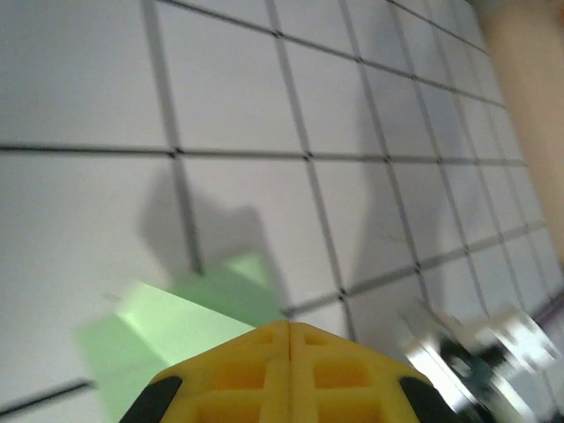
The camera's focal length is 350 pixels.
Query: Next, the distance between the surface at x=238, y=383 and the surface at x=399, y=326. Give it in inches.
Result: 5.5
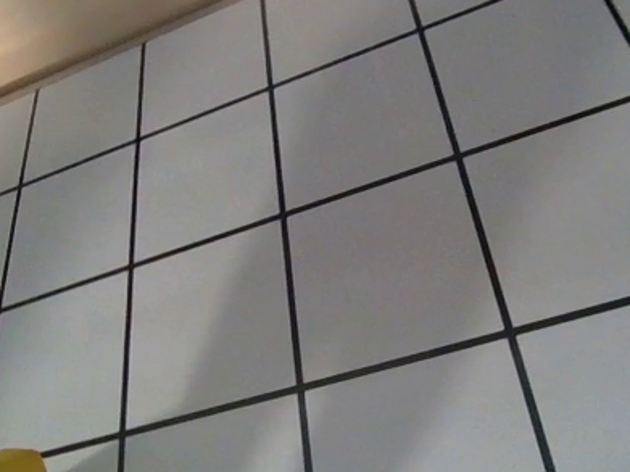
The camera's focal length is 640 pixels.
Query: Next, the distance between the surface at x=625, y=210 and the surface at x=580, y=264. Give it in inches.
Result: 1.3
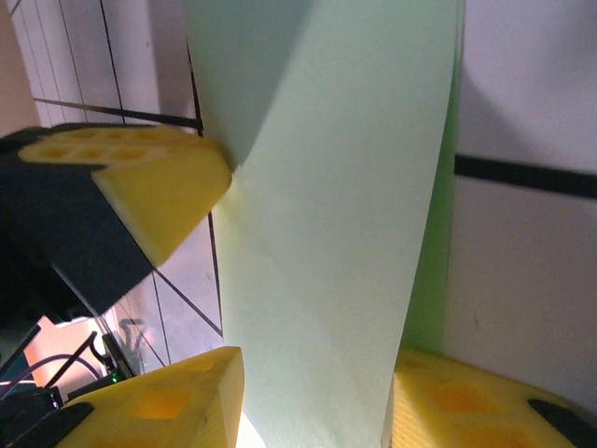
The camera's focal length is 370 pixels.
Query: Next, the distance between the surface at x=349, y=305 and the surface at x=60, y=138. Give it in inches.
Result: 4.5
